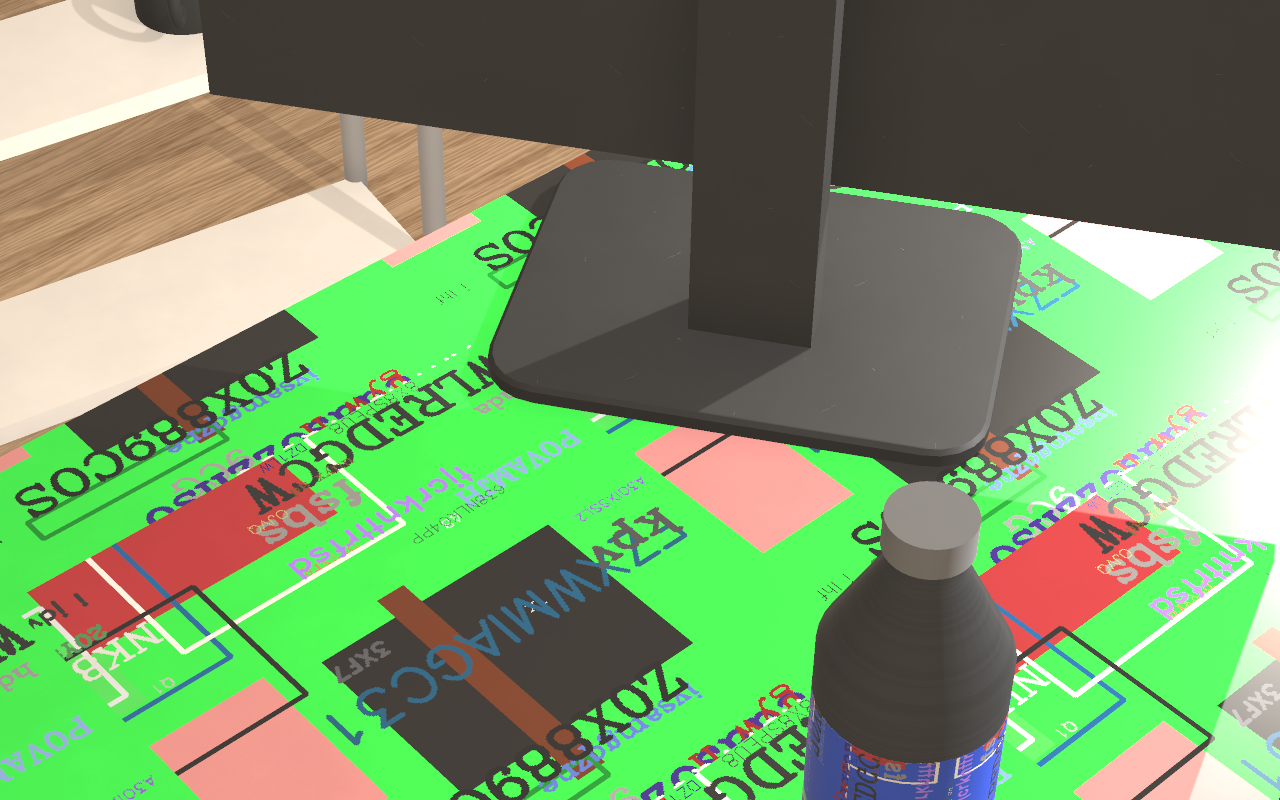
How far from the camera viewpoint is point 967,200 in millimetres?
1095

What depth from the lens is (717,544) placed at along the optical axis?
105.6 cm

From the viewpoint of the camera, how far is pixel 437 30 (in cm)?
109.8

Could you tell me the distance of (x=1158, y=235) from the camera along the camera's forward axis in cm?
121.1

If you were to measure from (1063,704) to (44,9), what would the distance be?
131.5 cm

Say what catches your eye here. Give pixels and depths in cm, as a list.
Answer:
- monitor [767, 165]: 107.3 cm

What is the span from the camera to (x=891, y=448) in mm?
1087

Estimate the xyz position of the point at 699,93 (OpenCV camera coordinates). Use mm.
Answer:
(24, -125, 1057)

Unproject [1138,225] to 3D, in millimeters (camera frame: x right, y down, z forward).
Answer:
(209, -73, 1083)

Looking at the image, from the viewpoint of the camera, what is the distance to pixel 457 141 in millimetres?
2420

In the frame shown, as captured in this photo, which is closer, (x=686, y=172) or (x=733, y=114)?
(x=733, y=114)

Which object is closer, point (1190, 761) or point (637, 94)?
point (1190, 761)

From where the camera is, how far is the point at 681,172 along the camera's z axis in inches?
48.28

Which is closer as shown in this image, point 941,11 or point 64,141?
point 941,11

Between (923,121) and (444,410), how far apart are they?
238 mm

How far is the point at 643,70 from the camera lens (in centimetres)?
108.8

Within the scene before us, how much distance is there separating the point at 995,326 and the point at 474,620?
0.921ft

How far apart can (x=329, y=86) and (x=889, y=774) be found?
1.487 ft
